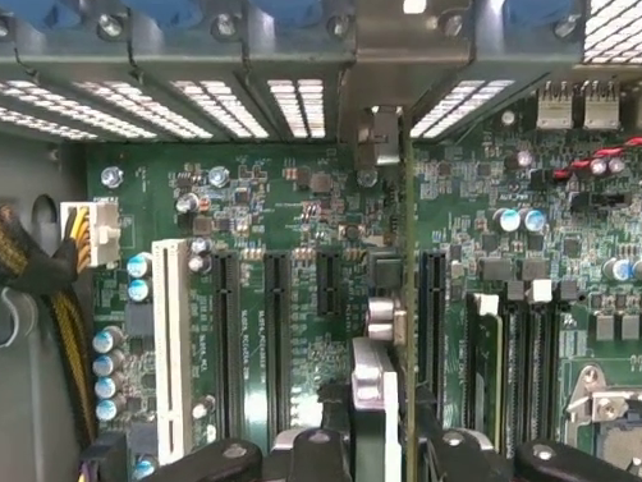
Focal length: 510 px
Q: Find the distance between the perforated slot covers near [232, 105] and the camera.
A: around 13.1cm
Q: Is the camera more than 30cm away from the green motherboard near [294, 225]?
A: no
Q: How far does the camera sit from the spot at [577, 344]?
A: around 20.1cm
